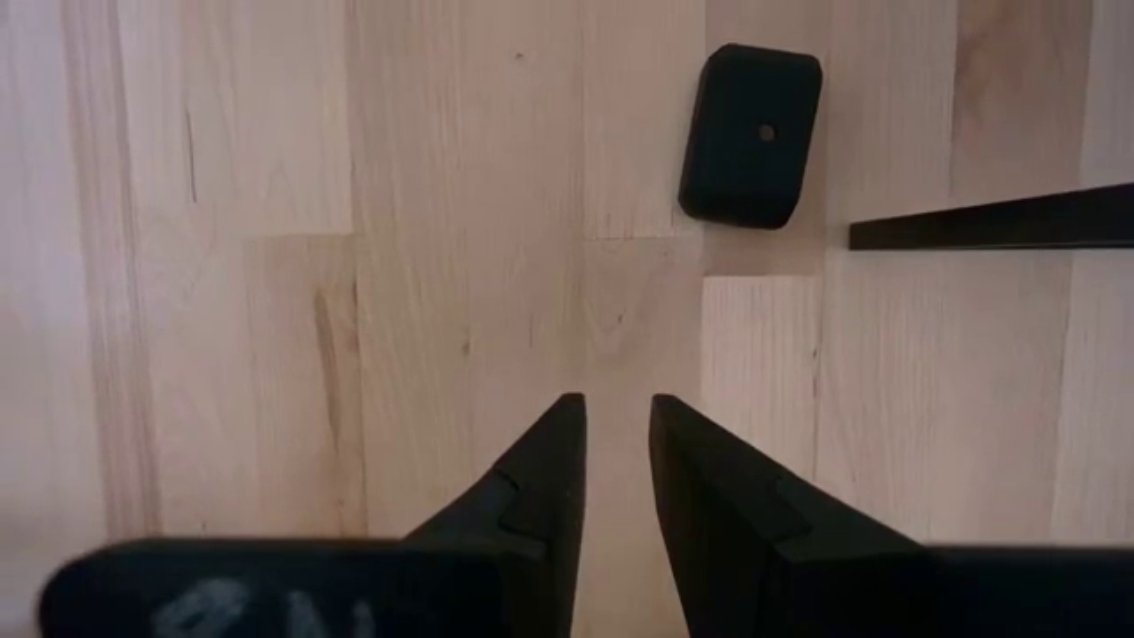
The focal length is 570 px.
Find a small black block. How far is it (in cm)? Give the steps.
Location: (762, 82)
Opposite edges: (733, 223), (767, 49)
Span in the image = sqrt((767 - 733)^2 + (223 - 49)^2) = 177 px
Actual span: about 6.2 cm
Depth = focal length * actual span / span in the image = 570 * 6.2 / 177 = 20.0 cm
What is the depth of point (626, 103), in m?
0.223
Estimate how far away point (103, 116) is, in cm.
23.3
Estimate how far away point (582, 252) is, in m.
0.231
